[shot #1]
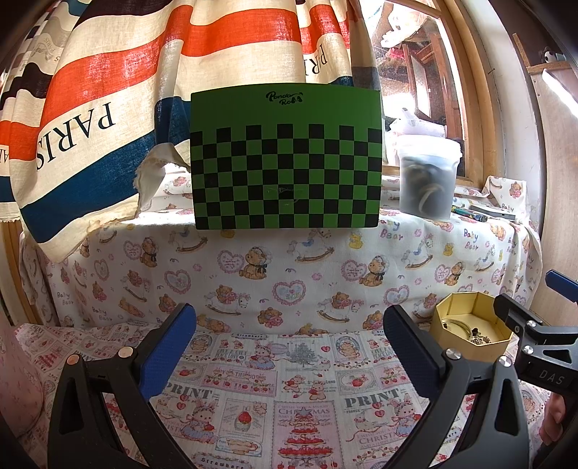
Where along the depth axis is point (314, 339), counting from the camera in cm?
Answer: 24.2 cm.
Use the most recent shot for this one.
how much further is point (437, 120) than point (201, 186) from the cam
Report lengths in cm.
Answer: 50.5 cm.
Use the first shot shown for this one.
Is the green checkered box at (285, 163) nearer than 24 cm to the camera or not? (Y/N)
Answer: Y.
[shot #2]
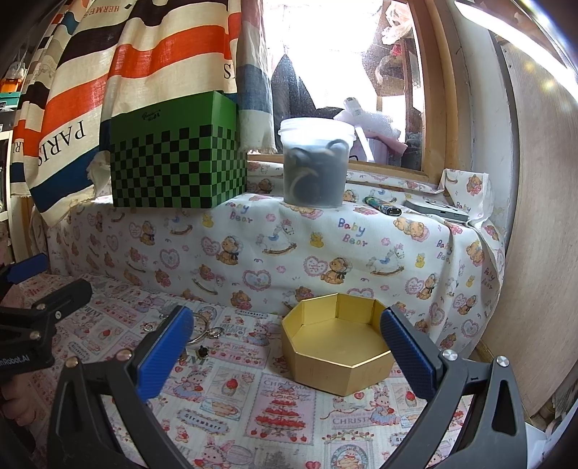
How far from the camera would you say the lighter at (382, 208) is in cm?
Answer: 25.0 cm.
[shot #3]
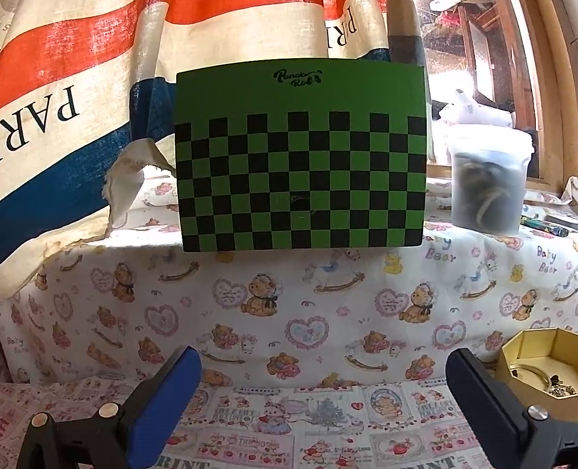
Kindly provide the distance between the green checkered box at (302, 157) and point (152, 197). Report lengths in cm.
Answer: 22.5 cm.
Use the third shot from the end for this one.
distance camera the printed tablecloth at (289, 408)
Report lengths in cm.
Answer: 15.1 cm.
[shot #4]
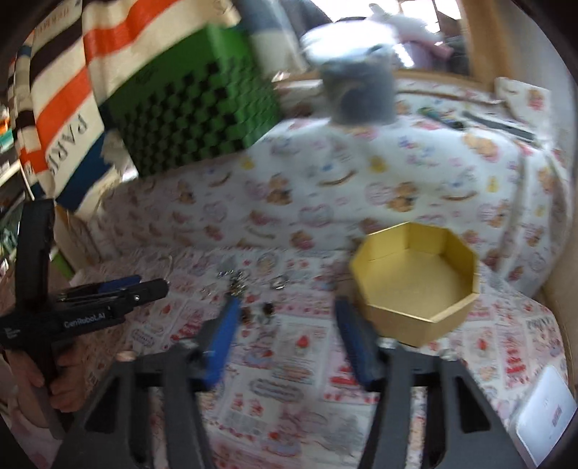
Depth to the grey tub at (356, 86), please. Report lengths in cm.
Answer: 15.3 cm.
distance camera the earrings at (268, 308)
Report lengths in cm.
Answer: 21.6 cm.
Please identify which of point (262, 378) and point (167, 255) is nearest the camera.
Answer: Point (262, 378).
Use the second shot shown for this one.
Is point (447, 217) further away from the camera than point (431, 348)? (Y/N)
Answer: Y.
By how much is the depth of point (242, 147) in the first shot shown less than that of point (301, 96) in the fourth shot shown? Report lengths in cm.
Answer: 7.7 cm.
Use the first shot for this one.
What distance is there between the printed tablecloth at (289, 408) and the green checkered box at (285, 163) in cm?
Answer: 21.0 cm.
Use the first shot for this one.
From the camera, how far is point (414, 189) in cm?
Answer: 23.7 cm.
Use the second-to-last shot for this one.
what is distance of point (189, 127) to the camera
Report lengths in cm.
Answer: 17.8 cm.
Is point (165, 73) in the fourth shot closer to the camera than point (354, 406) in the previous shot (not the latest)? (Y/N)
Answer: Y.
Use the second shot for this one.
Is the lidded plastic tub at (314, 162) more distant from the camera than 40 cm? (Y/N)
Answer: N.
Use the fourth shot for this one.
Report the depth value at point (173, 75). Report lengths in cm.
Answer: 13.8 cm.
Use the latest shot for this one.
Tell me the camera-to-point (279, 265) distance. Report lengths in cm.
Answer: 26.2 cm.
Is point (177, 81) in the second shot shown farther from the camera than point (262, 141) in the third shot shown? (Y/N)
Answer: Y.
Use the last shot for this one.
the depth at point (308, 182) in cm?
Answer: 21.5 cm.
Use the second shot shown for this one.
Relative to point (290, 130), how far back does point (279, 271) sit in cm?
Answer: 3.7 cm.
